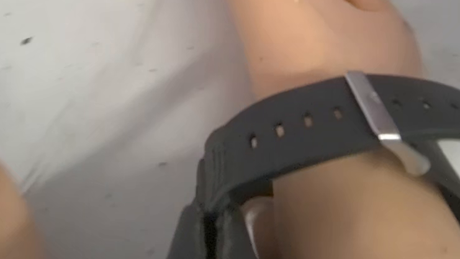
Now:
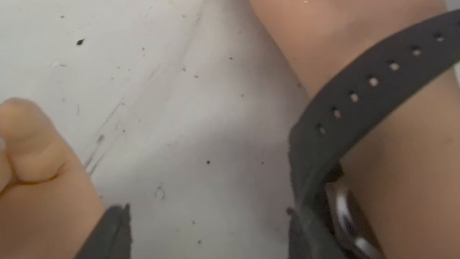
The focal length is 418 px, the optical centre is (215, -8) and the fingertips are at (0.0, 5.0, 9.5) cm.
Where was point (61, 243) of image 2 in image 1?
out of view
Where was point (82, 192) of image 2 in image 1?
[9, 215]
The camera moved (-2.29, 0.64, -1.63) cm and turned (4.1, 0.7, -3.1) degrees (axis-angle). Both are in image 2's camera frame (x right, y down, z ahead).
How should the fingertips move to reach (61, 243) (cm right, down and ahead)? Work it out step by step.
In image 1: out of view, so can't triangulate
Depth ≈ 11.9 cm
Right of the camera ≈ -4.4 cm
Down from the camera ≈ 6.7 cm
From the fingertips = (right, down, depth) - fingertips = (-4.4, 6.7, 11.9) - (0.0, 5.0, 9.5) = (-4.4, 1.7, 2.4) cm
Between the fingers? no
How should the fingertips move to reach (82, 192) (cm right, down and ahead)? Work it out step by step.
In image 1: (9, 215)
Lens distortion: small
Corrected for the turn = (9, 215) rotated by (-4.1, -0.7, 3.1) degrees = (-19, 244)
Shift in x = -19 - 82 = -101 px
Pixels from centre = -19 - 215 = -234 px
Depth = (focal length * move right - pixels from centre * move ahead) / shift = (418 * (-2.29) - (-234) * (-1.63)) / (-101) = (-957.22 - 381.42) / (-101) = -1338.64 / (-101) = 13.3 cm
Right of the camera ≈ -4.2 cm
Down from the camera ≈ 5.9 cm
From the fingertips = (right, down, depth) - fingertips = (-4.2, 5.9, 13.3) - (0.0, 5.0, 9.5) = (-4.2, 0.9, 3.8) cm
Between the fingers? no
